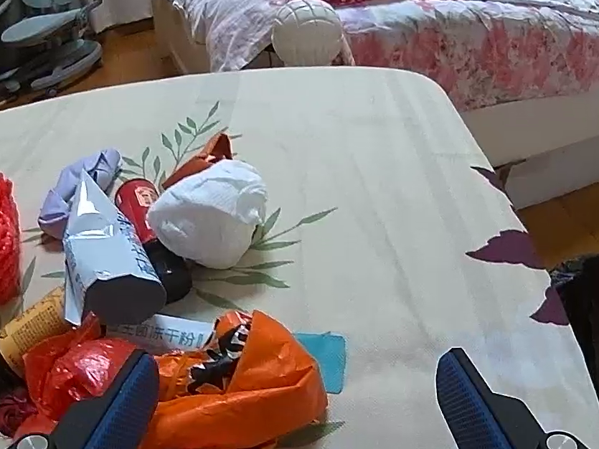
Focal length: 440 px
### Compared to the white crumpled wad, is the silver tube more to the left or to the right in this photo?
left

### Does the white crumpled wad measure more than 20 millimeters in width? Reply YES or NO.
YES

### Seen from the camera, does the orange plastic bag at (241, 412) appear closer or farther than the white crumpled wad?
closer

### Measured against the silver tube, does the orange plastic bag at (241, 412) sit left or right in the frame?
right

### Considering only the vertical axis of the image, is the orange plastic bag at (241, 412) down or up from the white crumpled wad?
down

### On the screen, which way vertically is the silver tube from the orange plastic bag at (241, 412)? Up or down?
up

